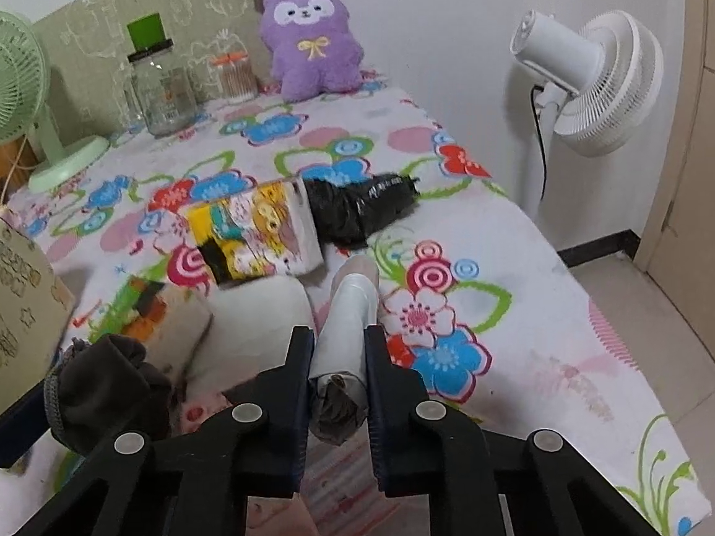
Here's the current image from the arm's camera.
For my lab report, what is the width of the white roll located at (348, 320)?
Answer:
15 millimeters.
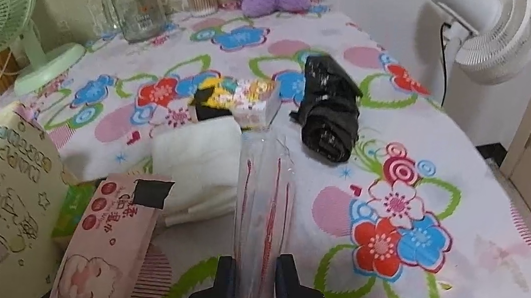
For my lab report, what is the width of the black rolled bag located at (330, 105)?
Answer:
48 millimeters.
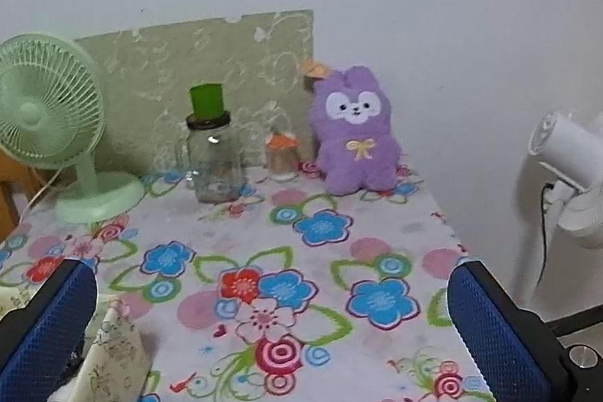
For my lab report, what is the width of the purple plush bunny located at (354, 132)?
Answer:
132 millimeters.
